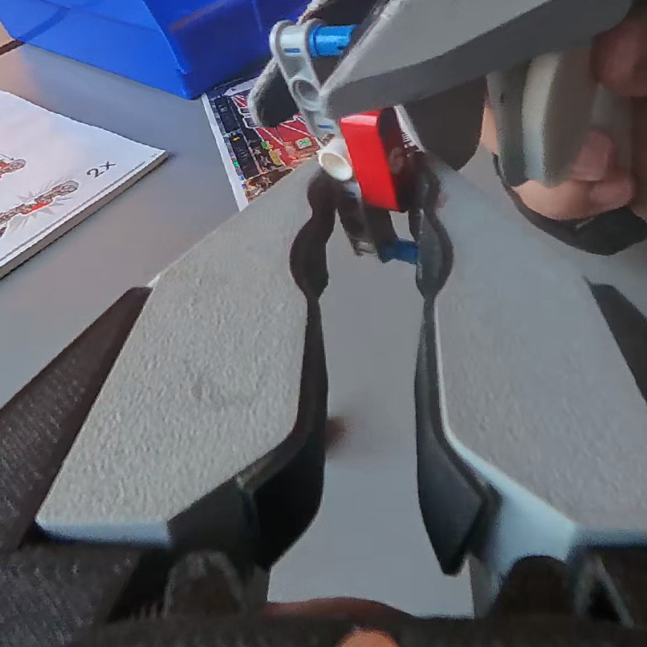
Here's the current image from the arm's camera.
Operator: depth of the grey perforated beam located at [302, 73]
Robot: Maybe 110 mm.
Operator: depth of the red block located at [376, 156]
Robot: Maybe 113 mm.
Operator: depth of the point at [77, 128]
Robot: Maybe 396 mm.
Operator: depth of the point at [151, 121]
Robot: Maybe 391 mm.
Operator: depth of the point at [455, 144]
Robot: Maybe 161 mm.
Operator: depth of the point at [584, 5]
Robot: Maybe 103 mm.
